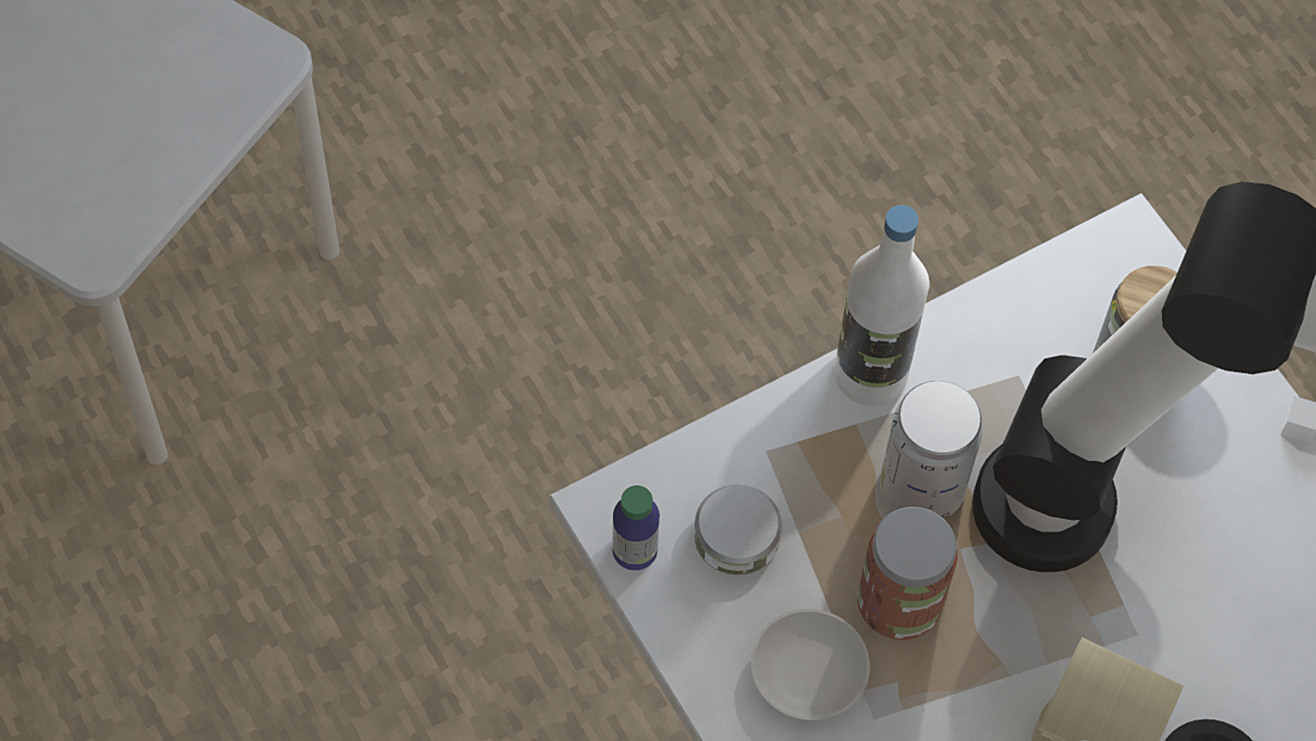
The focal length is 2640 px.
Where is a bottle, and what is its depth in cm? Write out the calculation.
Position in the image: (883, 315)
Edges: (846, 296), (922, 313)
Apparent span = √((922 - 846)² + (313 - 296)²) = 78 px
Real span ≈ 7.4 cm
Distance from the camera = focal length × real span / apparent span = 2640 × 7.4 / 78 = 250.5 cm
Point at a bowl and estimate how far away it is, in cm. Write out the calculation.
Position in the image: (810, 664)
Edges: (751, 664), (869, 664)
Apparent span = 869 - 751 = 118 px
Real span ≈ 11.2 cm
Distance from the camera = focal length × real span / apparent span = 2640 × 11.2 / 118 = 250.6 cm
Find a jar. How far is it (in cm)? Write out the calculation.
Position in the image: (932, 449)
Edges: (888, 439), (975, 458)
Apparent span = √((975 - 888)² + (458 - 439)²) = 89 px
Real span ≈ 8.4 cm
Distance from the camera = focal length × real span / apparent span = 2640 × 8.4 / 89 = 249.2 cm
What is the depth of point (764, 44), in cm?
382.8
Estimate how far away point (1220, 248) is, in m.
2.099
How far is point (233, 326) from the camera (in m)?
3.589
